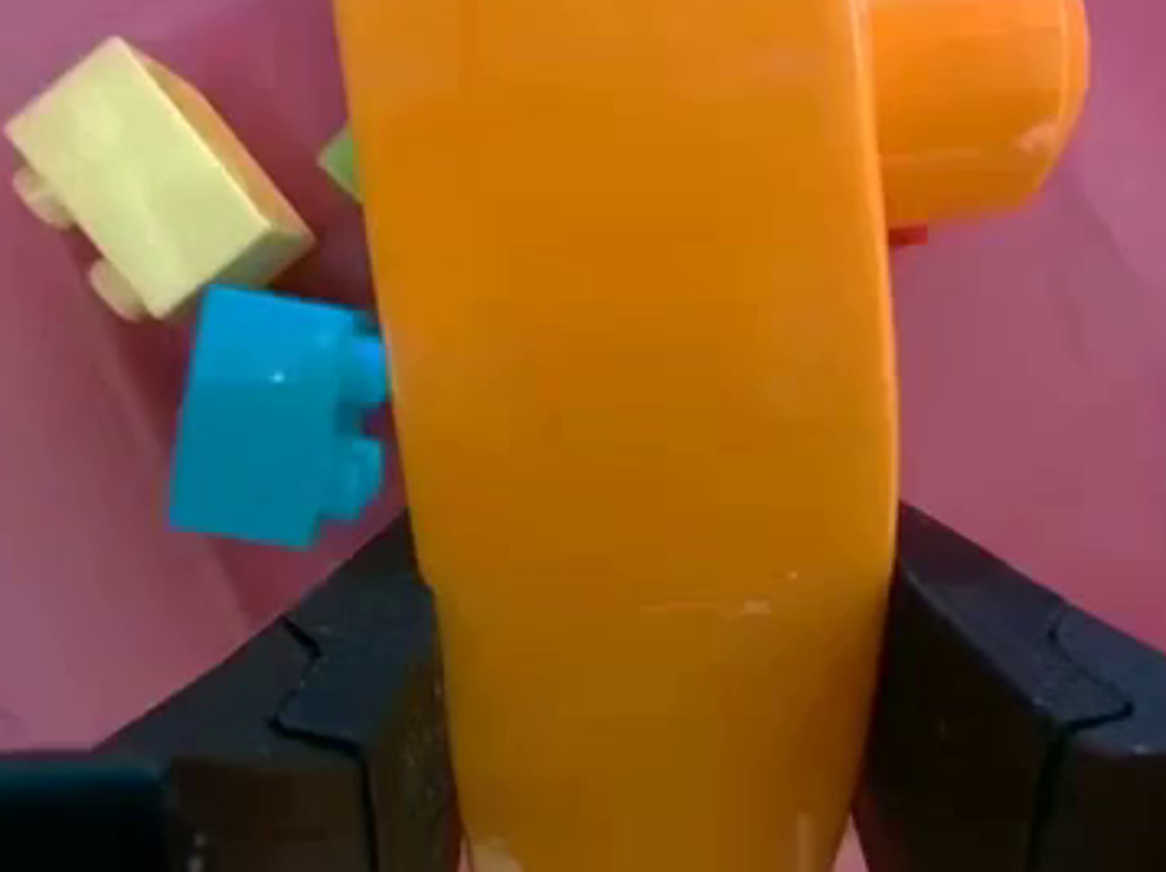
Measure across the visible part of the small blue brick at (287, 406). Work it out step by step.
Actual size: about 3.2 cm
Edges: (267, 542), (305, 297)
Apparent size = sqrt((305 - 267)^2 + (542 - 297)^2) = 248 px
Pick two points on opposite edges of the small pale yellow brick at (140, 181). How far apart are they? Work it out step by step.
Actual size: about 3.3 cm
Edges: (59, 80), (219, 278)
Apparent size = sqrt((219 - 59)^2 + (278 - 80)^2) = 255 px
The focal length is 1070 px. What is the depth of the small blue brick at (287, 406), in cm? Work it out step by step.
Depth = focal length * actual size / apparent size = 1070 * 3.2 / 248 = 13.8 cm
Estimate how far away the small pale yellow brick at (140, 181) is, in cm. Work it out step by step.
Depth = focal length * actual size / apparent size = 1070 * 3.3 / 255 = 13.8 cm
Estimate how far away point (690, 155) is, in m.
0.075
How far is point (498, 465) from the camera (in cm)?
7.9
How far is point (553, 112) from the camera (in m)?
0.075
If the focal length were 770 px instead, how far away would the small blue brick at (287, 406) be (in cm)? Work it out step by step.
Depth = focal length * actual size / apparent size = 770 * 3.2 / 248 = 9.9 cm
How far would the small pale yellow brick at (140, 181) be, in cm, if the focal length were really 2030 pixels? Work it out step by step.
Depth = focal length * actual size / apparent size = 2030 * 3.3 / 255 = 26.3 cm
